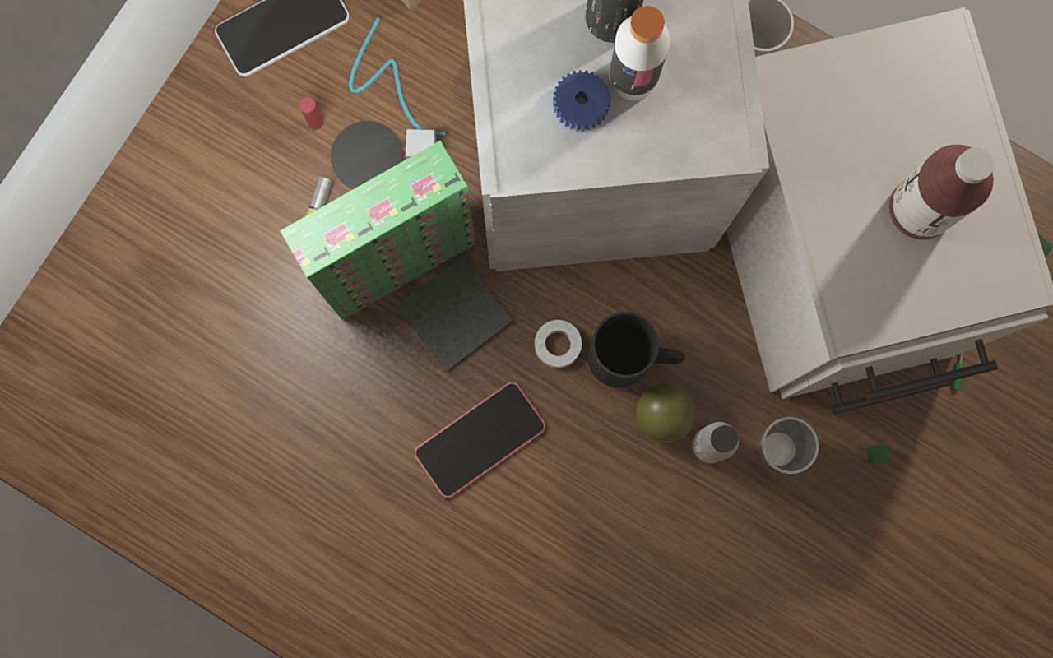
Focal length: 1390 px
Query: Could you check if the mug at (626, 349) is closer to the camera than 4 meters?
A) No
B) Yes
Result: B
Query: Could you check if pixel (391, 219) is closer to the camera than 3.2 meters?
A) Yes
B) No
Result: A
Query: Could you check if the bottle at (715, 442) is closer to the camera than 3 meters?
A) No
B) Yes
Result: B
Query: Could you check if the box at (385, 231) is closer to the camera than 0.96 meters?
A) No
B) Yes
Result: A
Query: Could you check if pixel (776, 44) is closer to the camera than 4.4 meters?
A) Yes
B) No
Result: A
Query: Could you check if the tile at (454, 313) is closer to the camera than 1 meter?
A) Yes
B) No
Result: B
